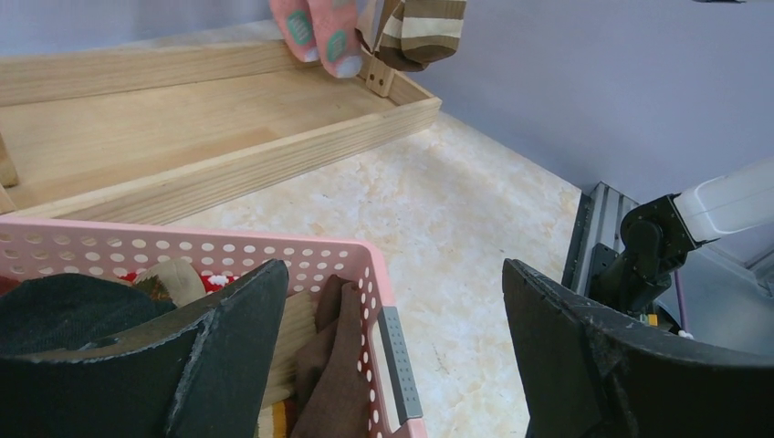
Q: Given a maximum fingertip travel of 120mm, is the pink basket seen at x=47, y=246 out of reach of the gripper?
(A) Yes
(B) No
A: (A)
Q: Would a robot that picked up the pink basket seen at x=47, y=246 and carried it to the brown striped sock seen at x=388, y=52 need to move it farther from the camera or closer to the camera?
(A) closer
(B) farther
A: (B)
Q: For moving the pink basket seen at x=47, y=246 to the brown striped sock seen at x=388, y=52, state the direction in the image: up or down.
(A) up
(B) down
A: (A)
